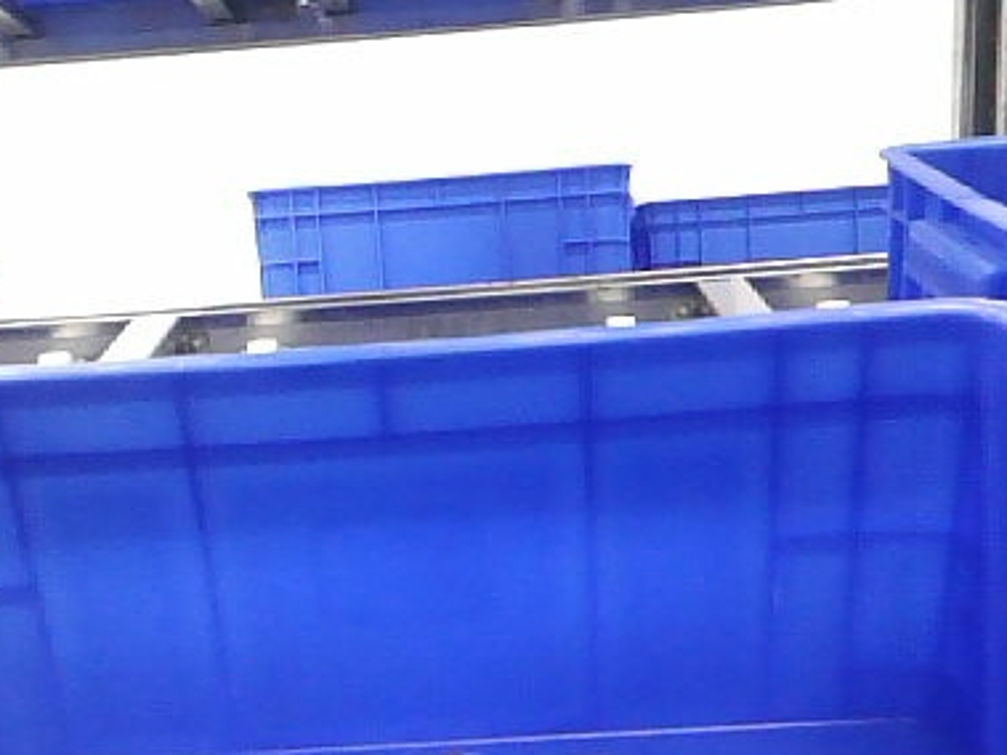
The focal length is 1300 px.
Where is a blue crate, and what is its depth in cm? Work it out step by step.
Location: (530, 224)
Opposite edges: (259, 245), (630, 217)
Apparent size = √((630 - 259)² + (245 - 217)²) = 372 px
Physical size ≈ 42.9 cm
Depth = focal length · physical size / apparent size = 1300 · 42.9 / 372 = 149.9 cm
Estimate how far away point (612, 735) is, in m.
0.50
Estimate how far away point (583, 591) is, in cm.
47.6
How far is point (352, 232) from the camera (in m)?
1.51
